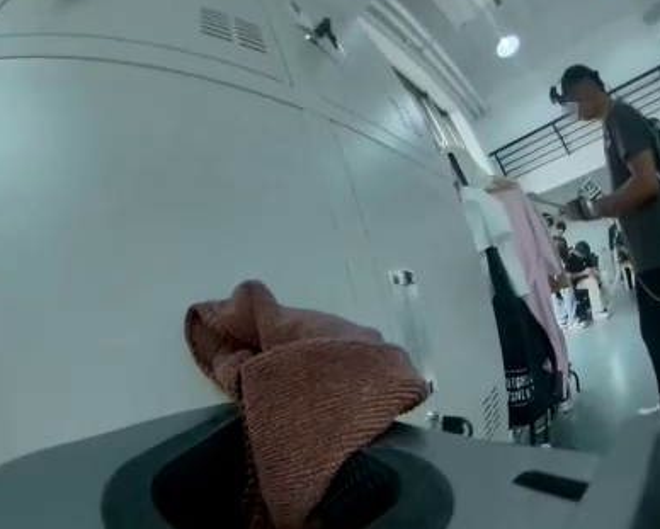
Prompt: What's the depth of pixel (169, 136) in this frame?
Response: ~115 mm.

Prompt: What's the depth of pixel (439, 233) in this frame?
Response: ~313 mm.

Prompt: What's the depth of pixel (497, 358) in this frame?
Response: ~364 mm.

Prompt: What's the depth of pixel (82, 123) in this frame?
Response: ~83 mm.

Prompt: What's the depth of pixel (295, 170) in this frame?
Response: ~173 mm.

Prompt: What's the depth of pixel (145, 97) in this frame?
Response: ~111 mm.

